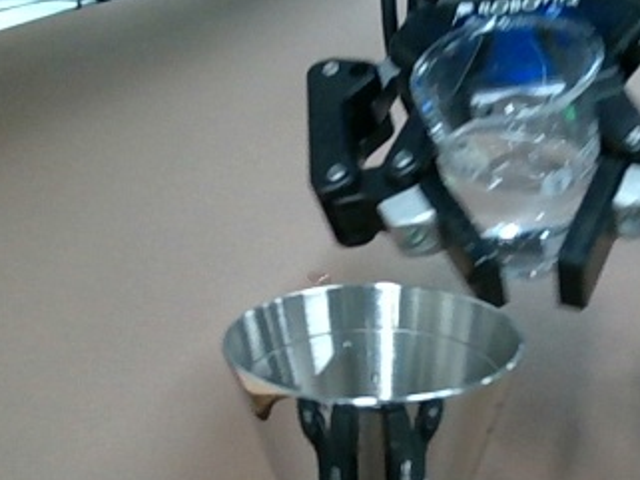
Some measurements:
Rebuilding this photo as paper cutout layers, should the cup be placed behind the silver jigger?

yes

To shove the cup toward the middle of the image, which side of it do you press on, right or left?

right

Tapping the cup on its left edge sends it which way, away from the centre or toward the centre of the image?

away from the centre

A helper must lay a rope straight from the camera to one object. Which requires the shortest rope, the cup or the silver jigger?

the silver jigger

